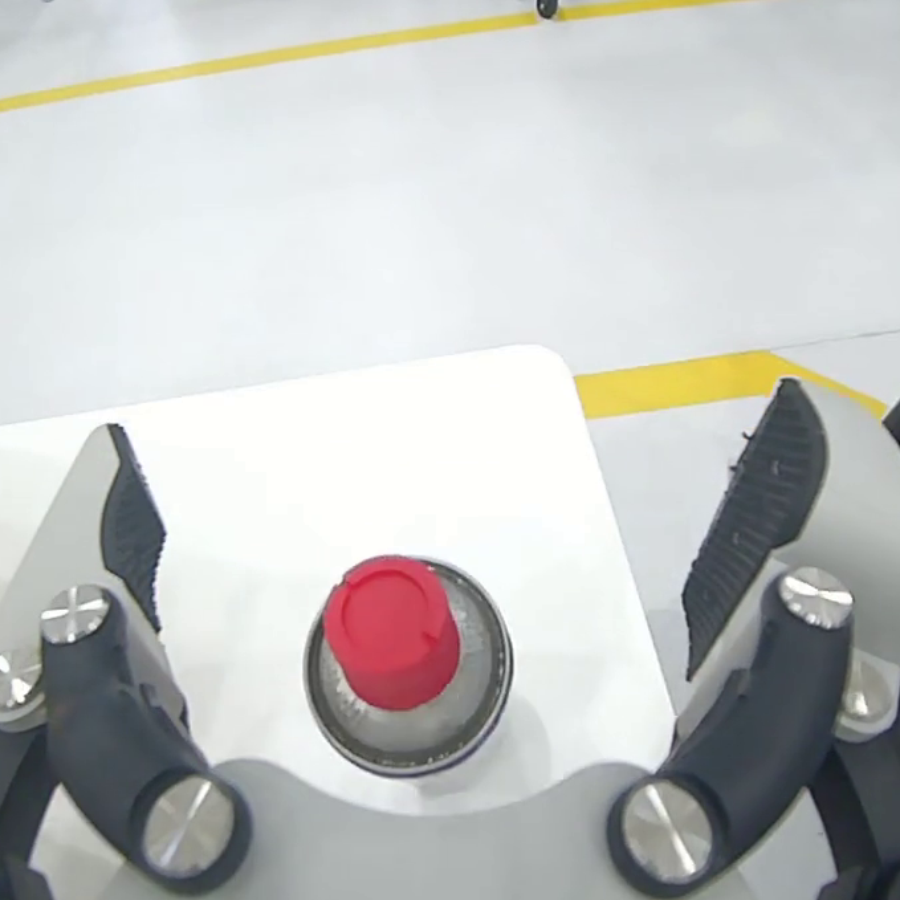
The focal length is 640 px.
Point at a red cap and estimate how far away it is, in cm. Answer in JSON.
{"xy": [393, 635], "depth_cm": 14.7}
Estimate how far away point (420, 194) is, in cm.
154.6
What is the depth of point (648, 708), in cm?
31.3
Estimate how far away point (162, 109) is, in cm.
191.0
